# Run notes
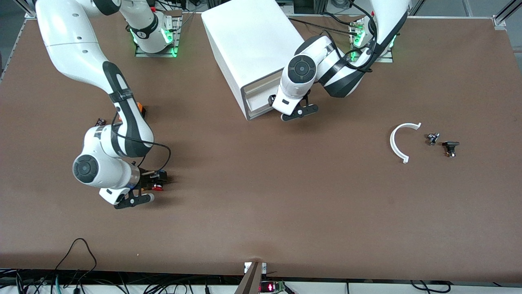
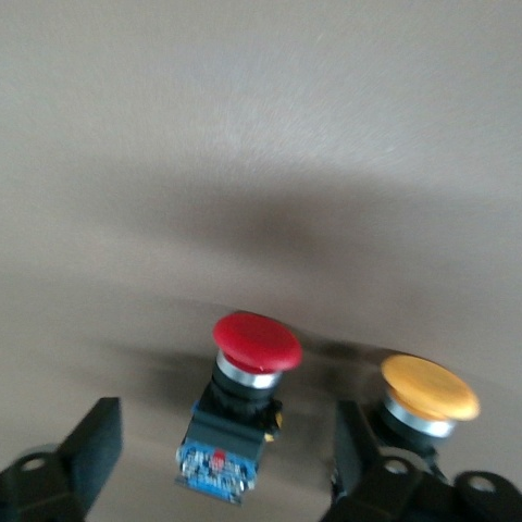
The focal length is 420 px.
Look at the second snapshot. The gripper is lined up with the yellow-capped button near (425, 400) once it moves 7.7 centimetres to the right and 0.4 centimetres up.
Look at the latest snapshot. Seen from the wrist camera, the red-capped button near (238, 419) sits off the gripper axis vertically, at 0.8 centimetres down.
